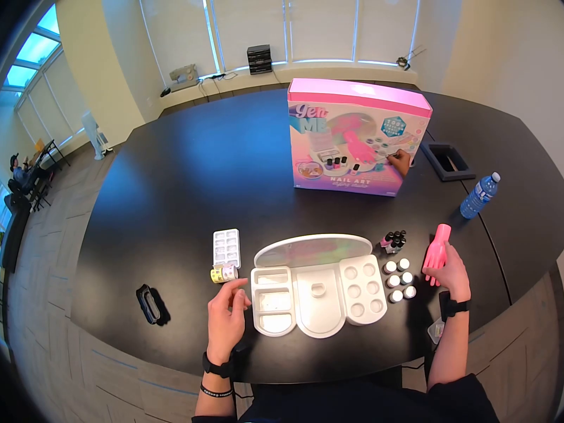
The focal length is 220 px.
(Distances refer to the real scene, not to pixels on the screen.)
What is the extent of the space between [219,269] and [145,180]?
7.389 ft

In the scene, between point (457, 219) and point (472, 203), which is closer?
point (472, 203)

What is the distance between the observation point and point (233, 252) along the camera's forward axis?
54.1 centimetres

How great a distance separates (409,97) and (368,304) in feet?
1.496

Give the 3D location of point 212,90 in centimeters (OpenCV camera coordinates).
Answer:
(-83.2, -139.0, 214.6)

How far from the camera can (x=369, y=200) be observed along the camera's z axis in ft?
2.021

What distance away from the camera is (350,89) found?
0.372 metres

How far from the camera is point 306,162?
544 mm

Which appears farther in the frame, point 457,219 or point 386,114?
point 457,219

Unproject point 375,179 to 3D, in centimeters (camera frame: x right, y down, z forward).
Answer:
(25.2, -8.7, 54.4)

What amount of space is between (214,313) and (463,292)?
0.478 m

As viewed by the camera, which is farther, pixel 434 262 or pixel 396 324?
pixel 434 262

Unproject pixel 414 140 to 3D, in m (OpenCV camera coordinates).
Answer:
(0.300, -0.164, 0.407)

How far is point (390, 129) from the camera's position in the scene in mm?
404

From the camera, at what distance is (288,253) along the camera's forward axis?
49.4 cm

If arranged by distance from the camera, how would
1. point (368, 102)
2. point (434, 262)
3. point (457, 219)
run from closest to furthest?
point (368, 102)
point (434, 262)
point (457, 219)

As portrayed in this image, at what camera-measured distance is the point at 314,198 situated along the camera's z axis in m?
0.628

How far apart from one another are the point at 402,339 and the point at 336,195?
44.4cm

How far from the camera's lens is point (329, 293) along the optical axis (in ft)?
1.430

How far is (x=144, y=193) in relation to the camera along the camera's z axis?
215.6 centimetres

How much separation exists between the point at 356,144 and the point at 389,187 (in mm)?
186

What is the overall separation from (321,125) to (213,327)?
0.453 m

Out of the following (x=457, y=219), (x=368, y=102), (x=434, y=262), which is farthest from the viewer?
(x=457, y=219)
